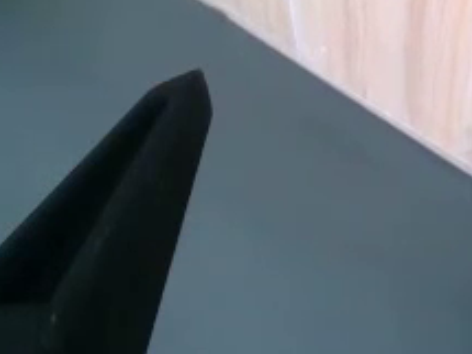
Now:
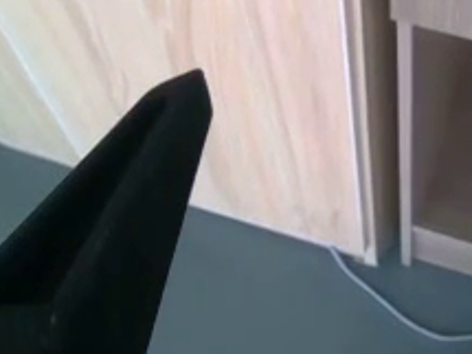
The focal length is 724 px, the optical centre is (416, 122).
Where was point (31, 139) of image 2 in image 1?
[258, 17]
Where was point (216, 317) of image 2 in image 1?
[368, 213]
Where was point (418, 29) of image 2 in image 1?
out of view
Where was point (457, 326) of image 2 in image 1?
out of view
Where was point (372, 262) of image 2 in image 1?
out of view
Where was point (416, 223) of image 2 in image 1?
out of view
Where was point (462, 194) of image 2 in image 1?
out of view
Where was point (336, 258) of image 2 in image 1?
out of view
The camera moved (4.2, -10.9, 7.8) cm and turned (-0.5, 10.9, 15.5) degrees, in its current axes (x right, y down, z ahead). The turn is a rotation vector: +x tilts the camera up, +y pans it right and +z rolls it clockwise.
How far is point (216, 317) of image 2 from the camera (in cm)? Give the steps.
Match in image 1: (368, 213)
Lens distortion: small
Corrected for the turn = (368, 213) rotated by (0.5, -10.9, -15.5) degrees = (254, 238)
Shift in y = 238 - 317 = -79 px
Pixels from centre = 238 - 122 = 116 px
Depth = (focal length · move down - pixels from centre · move ahead) / shift = (724 · (-10.9) - 116 · 7.8) / (-79) = (-7891.6 - 904.8) / (-79) = -8796.4 / (-79) = 111.3 cm
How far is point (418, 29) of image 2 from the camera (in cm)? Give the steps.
Match in image 1: out of view, so can't triangulate
Depth ≈ 72.2 cm
